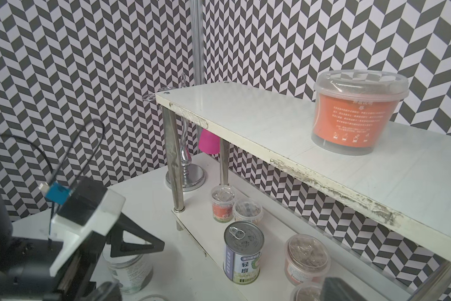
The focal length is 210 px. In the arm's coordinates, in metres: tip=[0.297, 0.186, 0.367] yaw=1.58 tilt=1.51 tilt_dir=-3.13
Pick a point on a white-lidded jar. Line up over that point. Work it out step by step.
White-lidded jar: at (306, 252)
Spot straight below the gripper: (210, 294)
Gap right in the image ≈ 0.180 m
Gap up in the image ≈ 0.204 m
Image right, in the arm's axes = (cos(yaw), sin(yaw)) = (cos(1.58), sin(1.58)) = (-0.009, 1.000)
Image up, in the arm's axes = (-sin(yaw), cos(yaw)) = (-1.000, -0.009)
Move = gap right × image right + gap up × image up = 0.180 × (-0.009, 1.000) + 0.204 × (-1.000, -0.009) = (-0.206, 0.178) m
Target = tip + move = (0.297, 0.186) + (-0.206, 0.178) = (0.091, 0.364) m
Length of the move = √((-0.206)² + 0.178²) = 0.272 m
Lined up before moving (within 0.02 m)? 0.272 ≥ 0.02, so no
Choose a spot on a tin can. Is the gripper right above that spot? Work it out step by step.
Tin can: at (243, 235)
Spot straight below the gripper: (210, 294)
Gap right in the image ≈ 0.067 m
Gap up in the image ≈ 0.225 m
Image right, in the arm's axes = (cos(yaw), sin(yaw)) = (cos(1.58), sin(1.58)) = (-0.009, 1.000)
Image up, in the arm's axes = (-sin(yaw), cos(yaw)) = (-1.000, -0.009)
Move = gap right × image right + gap up × image up = 0.067 × (-0.009, 1.000) + 0.225 × (-1.000, -0.009) = (-0.226, 0.065) m
Target = tip + move = (0.297, 0.186) + (-0.226, 0.065) = (0.071, 0.251) m
Length of the move = √((-0.226)² + 0.065²) = 0.235 m
Lined up (within 0.02 m)? 0.235 ≥ 0.02, so no
